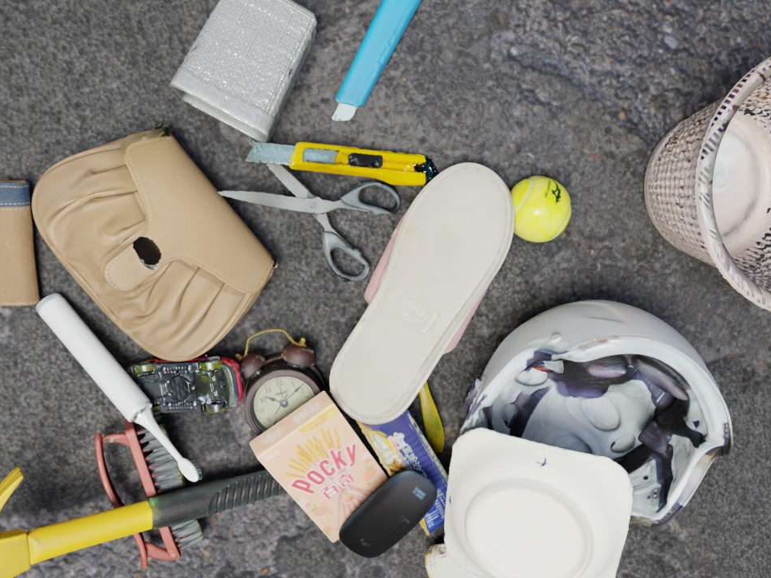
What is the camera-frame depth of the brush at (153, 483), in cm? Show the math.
Opposite edges: (115, 433), (178, 559)
Actual size parallel to the image plane: about 13.5 cm
Size in pixels = sqrt((178 - 115)^2 + (559 - 433)^2) = 141 px
Focal length: about 740 px
Distance from the camera = focal length * actual size / size in pixels = 740 * 13.5 / 141 = 70.9 cm
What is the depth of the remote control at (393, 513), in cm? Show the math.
Opposite edges: (352, 551), (426, 477)
Actual size parallel to the image plane: about 10.0 cm
Size in pixels = sqrt((426 - 352)^2 + (551 - 477)^2) = 105 px
Distance from the camera = focal length * actual size / size in pixels = 740 * 10.0 / 105 = 70.5 cm
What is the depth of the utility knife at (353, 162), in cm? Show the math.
Opposite edges: (249, 152), (437, 172)
Actual size parallel to the image plane: about 17.7 cm
Size in pixels = sqrt((437 - 249)^2 + (172 - 152)^2) = 189 px
Distance from the camera = focal length * actual size / size in pixels = 740 * 17.7 / 189 = 69.3 cm
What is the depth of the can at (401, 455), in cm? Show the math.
Opposite edges: (361, 422), (428, 534)
Actual size parallel to the image plane: about 13.1 cm
Size in pixels = sqrt((428 - 361)^2 + (534 - 422)^2) = 131 px
Distance from the camera = focal length * actual size / size in pixels = 740 * 13.1 / 131 = 74.0 cm
